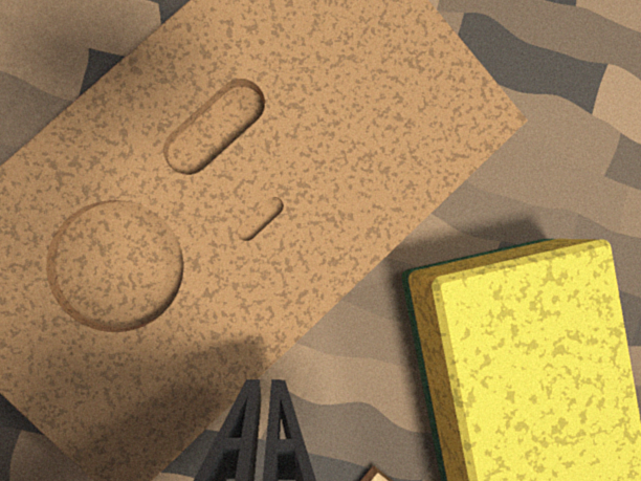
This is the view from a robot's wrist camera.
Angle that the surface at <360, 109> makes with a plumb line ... 90°
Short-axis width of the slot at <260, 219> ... 6 millimetres
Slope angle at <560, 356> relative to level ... 0°
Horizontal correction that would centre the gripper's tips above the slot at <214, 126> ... 84 millimetres
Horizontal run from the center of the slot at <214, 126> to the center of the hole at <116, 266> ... 57 millimetres
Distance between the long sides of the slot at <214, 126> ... 16 millimetres
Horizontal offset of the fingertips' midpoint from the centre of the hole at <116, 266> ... 60 millimetres
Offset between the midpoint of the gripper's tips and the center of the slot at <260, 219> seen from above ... 52 millimetres
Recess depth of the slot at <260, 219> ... 3 millimetres
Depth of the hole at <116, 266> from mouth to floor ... 7 millimetres
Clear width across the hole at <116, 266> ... 44 millimetres
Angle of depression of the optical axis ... 80°
